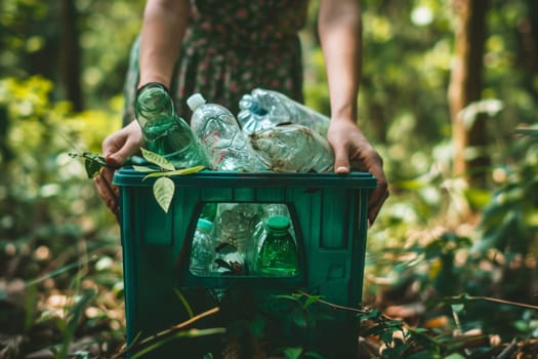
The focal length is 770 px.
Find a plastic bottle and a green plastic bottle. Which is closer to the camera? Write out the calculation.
Plastic bottle: at (277, 112), depth ≈ 121.8 cm
Green plastic bottle: at (166, 128), depth ≈ 103.2 cm
Depths: 103.2 < 121.8
Closer to the camera: green plastic bottle
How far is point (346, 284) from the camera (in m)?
1.003
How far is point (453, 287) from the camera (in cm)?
137.9
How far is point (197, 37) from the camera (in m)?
1.333
